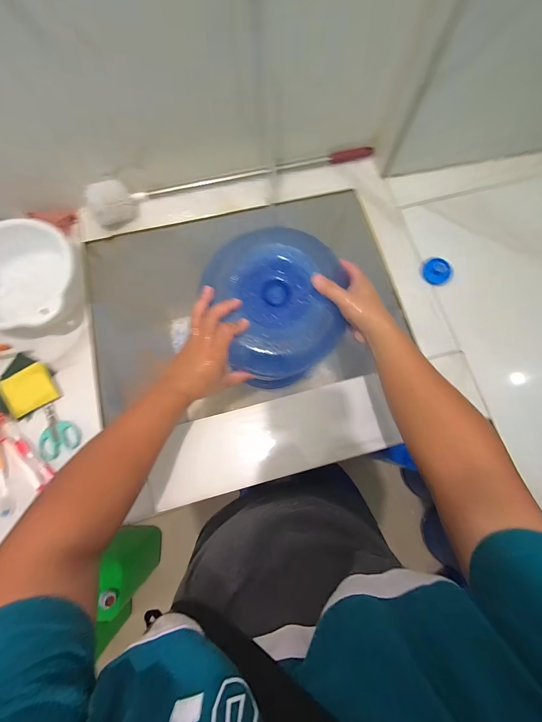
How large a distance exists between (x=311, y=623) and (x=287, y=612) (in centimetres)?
2.3

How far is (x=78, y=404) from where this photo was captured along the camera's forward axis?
1.635 ft

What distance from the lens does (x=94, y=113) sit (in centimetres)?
48.1

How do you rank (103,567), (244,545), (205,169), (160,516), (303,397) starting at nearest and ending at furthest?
1. (244,545)
2. (303,397)
3. (205,169)
4. (103,567)
5. (160,516)

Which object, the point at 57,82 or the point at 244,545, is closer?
the point at 244,545

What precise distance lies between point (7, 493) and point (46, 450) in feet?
0.272

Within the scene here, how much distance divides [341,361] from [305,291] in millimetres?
530

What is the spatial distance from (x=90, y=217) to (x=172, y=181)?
0.580ft

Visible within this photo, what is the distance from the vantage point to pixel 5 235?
1.623ft

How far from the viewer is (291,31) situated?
475 millimetres

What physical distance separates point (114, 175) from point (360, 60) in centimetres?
47.3

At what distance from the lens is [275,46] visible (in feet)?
1.599

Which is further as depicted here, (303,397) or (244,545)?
(303,397)

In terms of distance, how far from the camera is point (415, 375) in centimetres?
36.8

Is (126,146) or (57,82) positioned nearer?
(57,82)

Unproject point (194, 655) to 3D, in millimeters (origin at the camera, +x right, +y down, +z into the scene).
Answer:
(-56, 216, 210)

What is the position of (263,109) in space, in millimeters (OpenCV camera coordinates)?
(-15, -475, 541)

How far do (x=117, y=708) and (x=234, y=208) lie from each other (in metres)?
0.723

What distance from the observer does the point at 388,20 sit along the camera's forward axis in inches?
17.06

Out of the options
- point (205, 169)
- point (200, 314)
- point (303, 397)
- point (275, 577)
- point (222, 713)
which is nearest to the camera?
point (222, 713)

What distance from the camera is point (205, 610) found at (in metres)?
0.287

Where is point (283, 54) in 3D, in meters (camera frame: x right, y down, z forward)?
(0.021, -0.529, 0.493)

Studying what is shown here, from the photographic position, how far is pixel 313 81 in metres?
0.509
